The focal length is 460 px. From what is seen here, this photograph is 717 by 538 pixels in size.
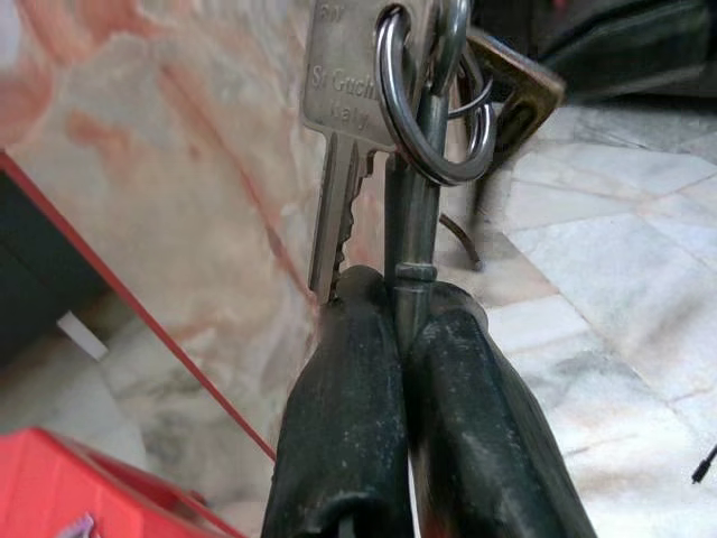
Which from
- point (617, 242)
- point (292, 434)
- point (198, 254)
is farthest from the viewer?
point (617, 242)

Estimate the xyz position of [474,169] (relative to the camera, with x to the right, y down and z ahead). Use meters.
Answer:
(0.020, -0.018, 0.081)

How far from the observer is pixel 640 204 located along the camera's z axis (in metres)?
1.118

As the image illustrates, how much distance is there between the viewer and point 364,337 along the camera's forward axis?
0.227 ft

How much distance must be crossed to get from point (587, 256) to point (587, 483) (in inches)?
19.92

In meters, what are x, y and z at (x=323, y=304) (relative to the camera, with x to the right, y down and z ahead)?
(-0.008, 0.007, 0.090)

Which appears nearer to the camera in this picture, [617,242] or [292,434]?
[292,434]

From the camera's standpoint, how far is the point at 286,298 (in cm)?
50.2

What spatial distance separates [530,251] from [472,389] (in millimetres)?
1114

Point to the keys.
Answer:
(387, 107)

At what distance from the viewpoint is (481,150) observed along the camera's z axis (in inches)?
3.32

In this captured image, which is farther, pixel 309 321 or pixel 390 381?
pixel 309 321

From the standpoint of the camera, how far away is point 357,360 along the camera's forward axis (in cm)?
6.5

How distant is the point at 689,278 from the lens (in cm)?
95.8

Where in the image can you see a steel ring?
(431, 107)

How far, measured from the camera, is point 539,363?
92.8 centimetres

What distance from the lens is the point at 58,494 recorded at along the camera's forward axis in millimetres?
442

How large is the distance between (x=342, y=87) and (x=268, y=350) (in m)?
0.431

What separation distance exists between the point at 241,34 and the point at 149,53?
0.098m
